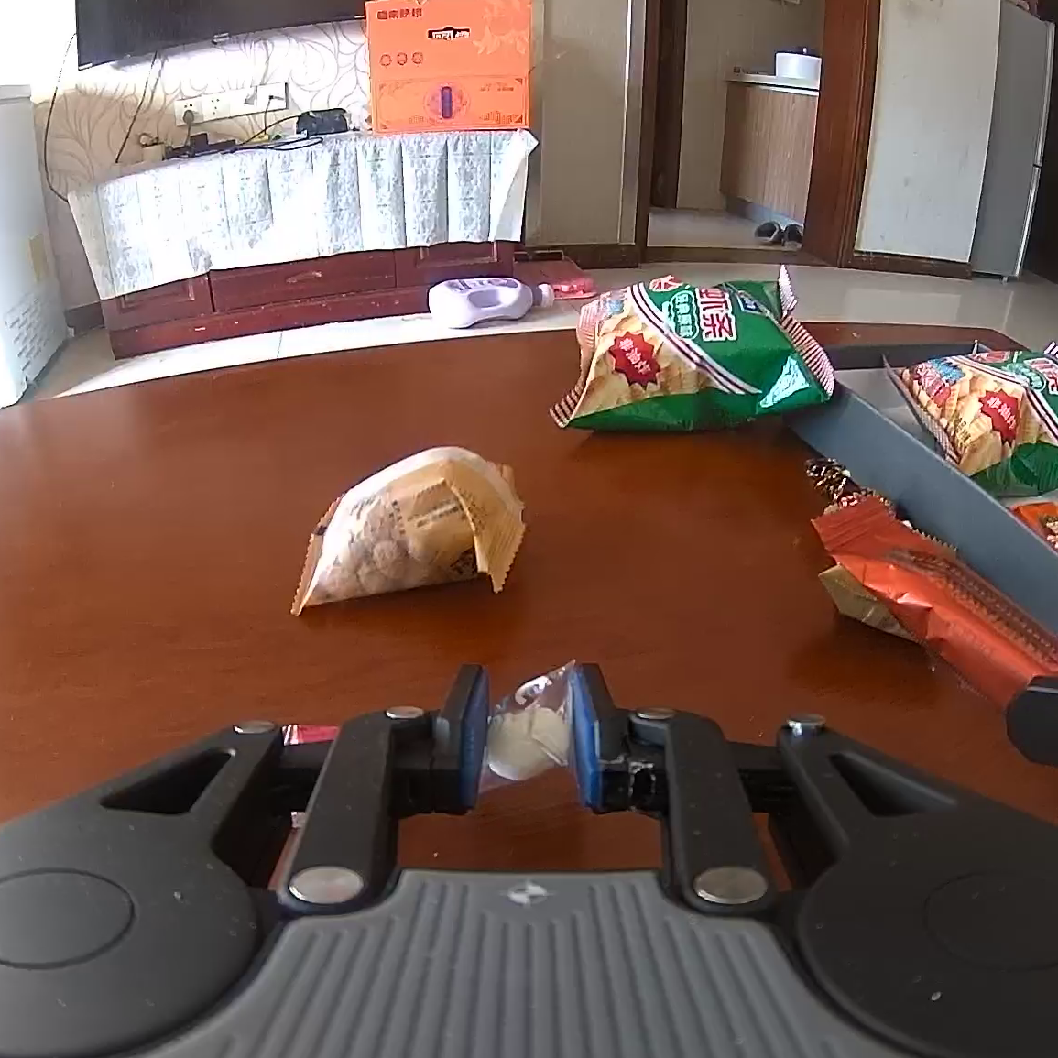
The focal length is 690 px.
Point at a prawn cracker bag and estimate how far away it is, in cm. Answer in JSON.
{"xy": [1013, 419], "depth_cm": 26.3}
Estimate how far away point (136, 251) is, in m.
1.487
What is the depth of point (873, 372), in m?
0.352
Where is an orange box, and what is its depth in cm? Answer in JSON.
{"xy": [448, 60], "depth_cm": 143.2}
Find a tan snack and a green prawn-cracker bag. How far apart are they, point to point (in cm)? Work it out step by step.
Tan snack: at (438, 515), depth ≈ 22.5 cm
Green prawn-cracker bag: at (677, 354), depth ≈ 31.7 cm
Difference across the image ≈ 12.7 cm
Depth difference = 31.7 − 22.5 = 9.2 cm
Straight-line distance = √(difference across the image² + depth difference²) = √(12.7² + 9.2²) = 15.7 cm
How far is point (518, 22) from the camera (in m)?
1.375
